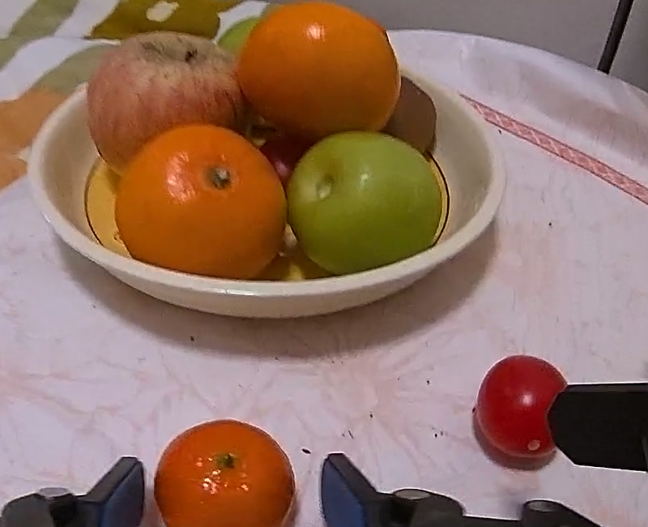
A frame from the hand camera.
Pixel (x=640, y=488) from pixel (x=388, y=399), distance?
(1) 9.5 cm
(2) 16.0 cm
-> (1) 9.5 cm
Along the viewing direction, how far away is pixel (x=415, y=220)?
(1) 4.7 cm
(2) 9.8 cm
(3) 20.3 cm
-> (3) 20.3 cm
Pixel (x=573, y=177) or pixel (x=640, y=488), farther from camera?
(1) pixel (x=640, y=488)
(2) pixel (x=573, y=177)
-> (2) pixel (x=573, y=177)
